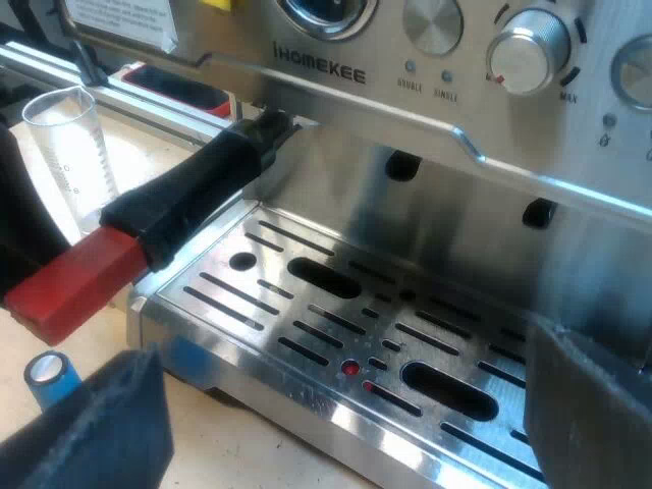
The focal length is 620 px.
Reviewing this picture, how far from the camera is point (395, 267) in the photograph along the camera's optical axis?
1.387 ft

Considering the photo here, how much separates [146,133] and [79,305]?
1.555 feet

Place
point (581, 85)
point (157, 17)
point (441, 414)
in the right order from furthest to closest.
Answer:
point (441, 414)
point (157, 17)
point (581, 85)

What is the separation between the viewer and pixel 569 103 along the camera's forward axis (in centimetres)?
17.6

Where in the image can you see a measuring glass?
(72, 143)

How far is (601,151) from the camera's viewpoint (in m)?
0.18

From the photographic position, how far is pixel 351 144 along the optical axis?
0.39m

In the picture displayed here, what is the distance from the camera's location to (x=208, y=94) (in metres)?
0.69

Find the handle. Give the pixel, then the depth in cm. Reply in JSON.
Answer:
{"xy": [194, 194], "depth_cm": 25.8}

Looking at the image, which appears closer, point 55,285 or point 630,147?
point 630,147

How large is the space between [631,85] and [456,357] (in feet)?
0.75

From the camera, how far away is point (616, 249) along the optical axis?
32.9cm

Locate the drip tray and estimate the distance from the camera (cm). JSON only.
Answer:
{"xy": [336, 306], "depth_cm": 39.8}

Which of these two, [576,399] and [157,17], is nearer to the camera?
[576,399]

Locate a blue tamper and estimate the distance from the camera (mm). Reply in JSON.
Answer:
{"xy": [49, 379], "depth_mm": 349}

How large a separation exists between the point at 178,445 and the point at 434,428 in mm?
165

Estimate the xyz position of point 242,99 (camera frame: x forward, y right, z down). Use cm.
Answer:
(25.6, -3.8, -6.4)

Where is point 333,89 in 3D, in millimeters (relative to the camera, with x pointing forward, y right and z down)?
(224, -1, -60)

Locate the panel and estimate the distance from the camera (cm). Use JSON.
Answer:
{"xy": [531, 57], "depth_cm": 16.6}

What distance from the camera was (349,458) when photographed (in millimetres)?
352

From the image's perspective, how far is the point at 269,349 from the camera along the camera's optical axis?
37.5 cm

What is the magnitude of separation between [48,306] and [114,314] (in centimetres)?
26.3
